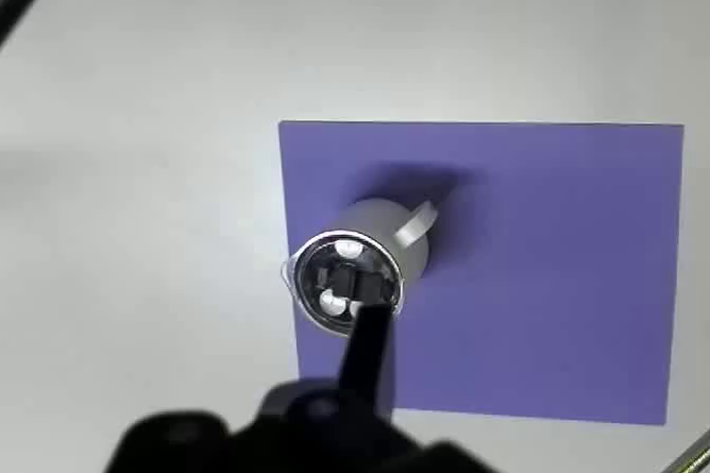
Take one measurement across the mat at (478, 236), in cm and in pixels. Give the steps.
Physical size ≈ 26.0 cm
Edges: (475, 412), (481, 122)
Apparent size = √((481 − 475)² + (412 − 122)²) = 290 px
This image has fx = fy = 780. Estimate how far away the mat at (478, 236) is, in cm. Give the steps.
Distance from the camera = focal length × physical size / apparent size = 780 × 26.0 / 290 = 69.9 cm
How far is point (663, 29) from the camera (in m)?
0.580
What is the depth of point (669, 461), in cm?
68.9
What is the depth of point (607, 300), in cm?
65.2
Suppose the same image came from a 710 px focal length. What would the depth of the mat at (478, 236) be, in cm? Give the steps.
Distance from the camera = focal length × physical size / apparent size = 710 × 26.0 / 290 = 63.7 cm
